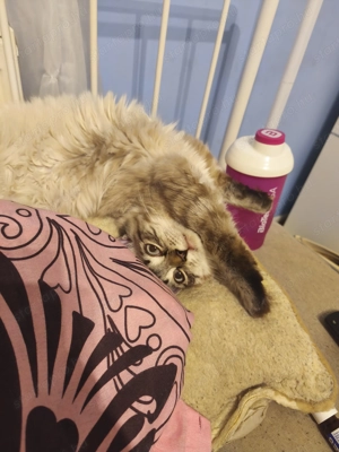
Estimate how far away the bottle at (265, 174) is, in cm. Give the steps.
Opposite edges: (258, 129), (258, 248)
Actual size ≈ 18.8 cm
Apparent size = 248 − 129 = 119 px
Focal length ≈ 300 px
Distance from the camera = focal length × actual size ÷ apparent size = 300 × 18.8 ÷ 119 = 47.4 cm
